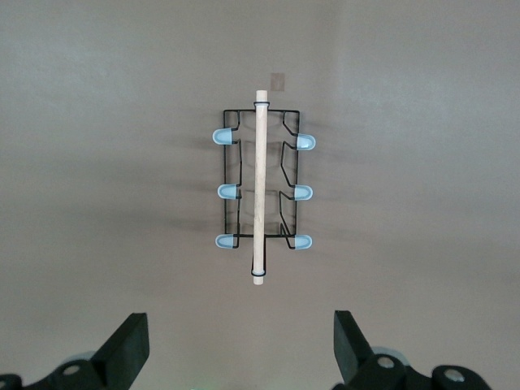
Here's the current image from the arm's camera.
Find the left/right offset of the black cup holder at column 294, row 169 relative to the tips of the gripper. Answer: 6.7 cm right
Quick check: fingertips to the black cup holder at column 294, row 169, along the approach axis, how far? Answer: 41.1 cm
